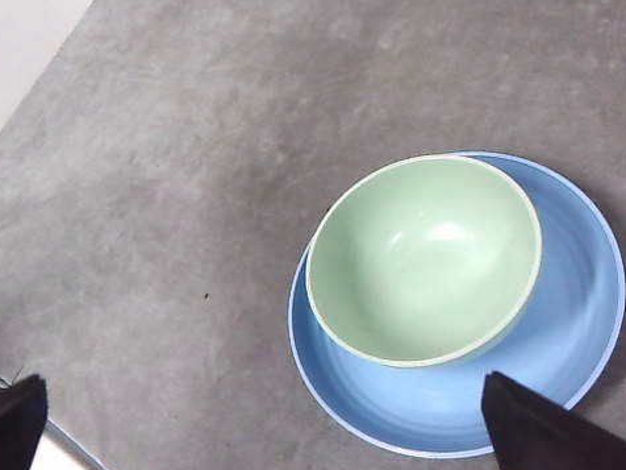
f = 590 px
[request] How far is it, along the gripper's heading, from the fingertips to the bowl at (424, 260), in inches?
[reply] 10.4 inches in the pointing direction.
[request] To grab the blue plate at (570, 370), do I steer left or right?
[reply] Easy: right.
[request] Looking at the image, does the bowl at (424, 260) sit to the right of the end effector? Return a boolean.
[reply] True
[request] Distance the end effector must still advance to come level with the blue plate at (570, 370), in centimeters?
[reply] The blue plate at (570, 370) is 16.8 centimeters ahead.
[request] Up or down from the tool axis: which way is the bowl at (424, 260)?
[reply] You'd move down.
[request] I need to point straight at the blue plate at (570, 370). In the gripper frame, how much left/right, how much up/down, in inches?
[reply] Go 6.4 inches right and 4.0 inches down.
